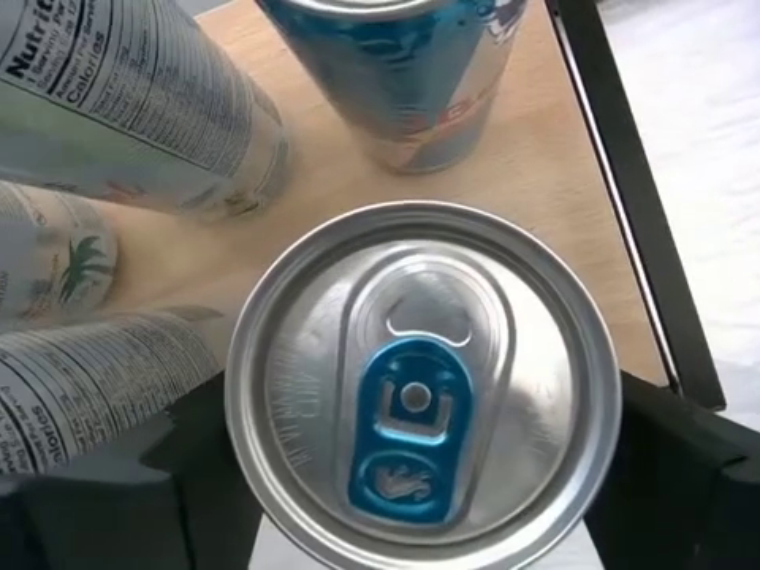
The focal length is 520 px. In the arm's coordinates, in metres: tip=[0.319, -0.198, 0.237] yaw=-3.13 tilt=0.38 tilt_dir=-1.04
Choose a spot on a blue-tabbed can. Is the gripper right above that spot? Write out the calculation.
Blue-tabbed can: at (425, 398)
Spot straight below the gripper: (425, 372)
Offset right in the picture ≈ 0.003 m
Offset up in the picture ≈ 0.003 m
Picture right, in the arm's axes = (cos(yaw), sin(yaw)) = (cos(-3.13), sin(-3.13)) = (-1.000, -0.012)
Picture up, in the arm's axes = (-sin(yaw), cos(yaw)) = (0.012, -1.000)
Move = offset right × picture right + offset up × picture up = 0.003 × (-1.000, -0.012) + 0.003 × (0.012, -1.000) = (-0.003, -0.003) m
New position = tip + move = (0.319, -0.198) + (-0.003, -0.003) = (0.316, -0.201) m
Distance to move = √((-0.003)² + (-0.003)²) = 0.004 m
Lined up (within 0.02 m)? 0.004 < 0.02, so yes
